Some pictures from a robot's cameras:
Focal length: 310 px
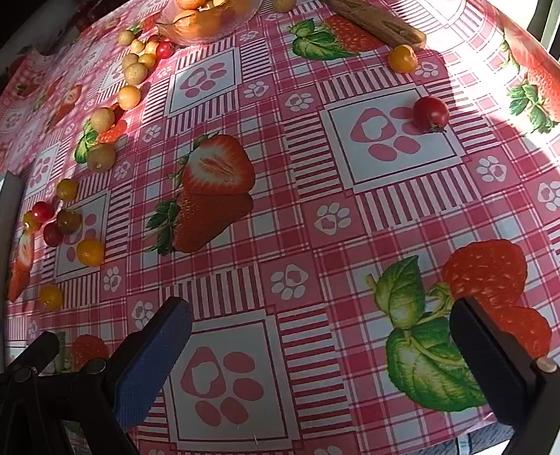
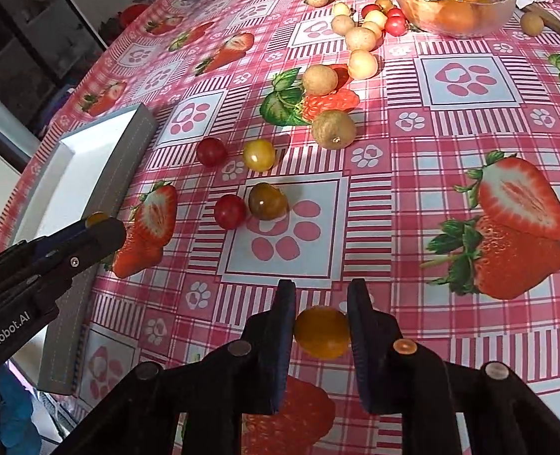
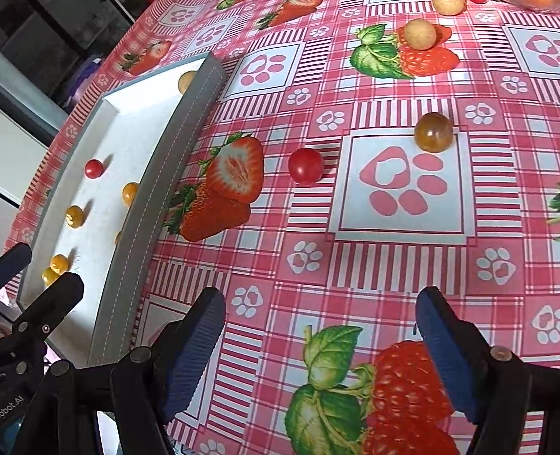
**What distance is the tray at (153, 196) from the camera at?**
0.211 m

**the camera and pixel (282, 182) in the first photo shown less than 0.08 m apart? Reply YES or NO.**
NO

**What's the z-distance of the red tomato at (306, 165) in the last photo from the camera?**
0.169 m

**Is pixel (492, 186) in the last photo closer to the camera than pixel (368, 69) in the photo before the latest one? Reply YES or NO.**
YES

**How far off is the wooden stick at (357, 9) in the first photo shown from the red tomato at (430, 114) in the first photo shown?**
0.154 m

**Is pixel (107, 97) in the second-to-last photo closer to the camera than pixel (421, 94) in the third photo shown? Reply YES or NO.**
NO

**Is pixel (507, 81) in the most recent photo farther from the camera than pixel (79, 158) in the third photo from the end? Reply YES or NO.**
NO

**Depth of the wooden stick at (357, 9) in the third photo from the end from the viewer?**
0.223 m

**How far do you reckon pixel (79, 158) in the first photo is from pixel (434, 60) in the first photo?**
0.343 m

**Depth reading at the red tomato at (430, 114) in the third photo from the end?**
0.151 m

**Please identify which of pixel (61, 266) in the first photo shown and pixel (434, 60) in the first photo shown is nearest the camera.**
pixel (434, 60) in the first photo shown

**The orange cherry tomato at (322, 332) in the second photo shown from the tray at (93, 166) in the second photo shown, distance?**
0.351 m

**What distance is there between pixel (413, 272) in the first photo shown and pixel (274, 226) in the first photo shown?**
0.078 m

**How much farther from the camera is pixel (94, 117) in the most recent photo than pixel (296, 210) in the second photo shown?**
0.155 m

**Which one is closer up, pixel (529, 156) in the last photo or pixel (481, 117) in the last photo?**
pixel (529, 156) in the last photo

